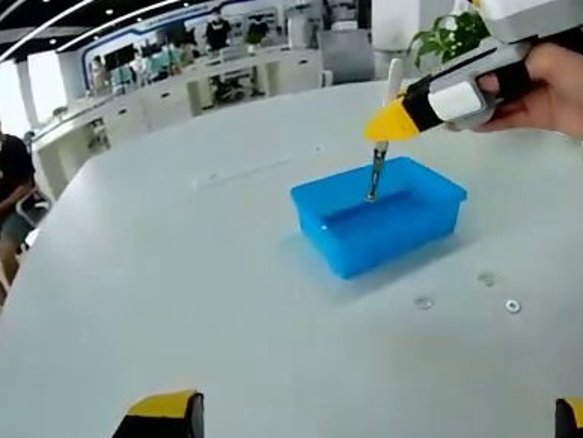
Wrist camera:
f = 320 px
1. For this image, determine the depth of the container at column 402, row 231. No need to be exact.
31 centimeters
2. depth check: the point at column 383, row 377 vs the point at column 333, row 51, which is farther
the point at column 333, row 51
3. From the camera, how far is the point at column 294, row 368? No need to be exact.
24 centimeters
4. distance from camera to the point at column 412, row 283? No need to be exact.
29 centimeters
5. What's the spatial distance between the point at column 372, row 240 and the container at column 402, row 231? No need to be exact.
4 centimeters
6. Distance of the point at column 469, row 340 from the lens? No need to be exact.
22 centimeters
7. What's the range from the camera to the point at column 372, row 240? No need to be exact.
30 centimeters
